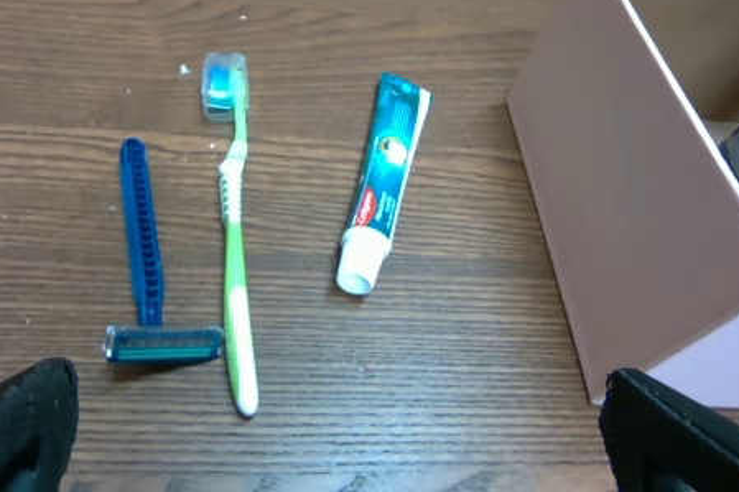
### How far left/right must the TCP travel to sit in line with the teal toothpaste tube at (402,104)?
3.1 cm right.

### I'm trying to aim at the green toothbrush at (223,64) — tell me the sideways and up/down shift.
6.6 cm left; 1.0 cm up.

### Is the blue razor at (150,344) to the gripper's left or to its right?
Left.

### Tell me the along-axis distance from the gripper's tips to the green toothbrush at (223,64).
21.9 cm.

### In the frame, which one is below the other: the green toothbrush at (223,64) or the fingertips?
The fingertips.

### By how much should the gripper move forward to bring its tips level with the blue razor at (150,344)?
7.5 cm.

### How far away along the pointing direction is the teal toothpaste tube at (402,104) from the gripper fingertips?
21.5 cm.

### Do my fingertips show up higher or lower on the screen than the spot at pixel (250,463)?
Higher.

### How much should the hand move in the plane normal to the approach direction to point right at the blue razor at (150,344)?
6.8 cm left; 5.7 cm down.

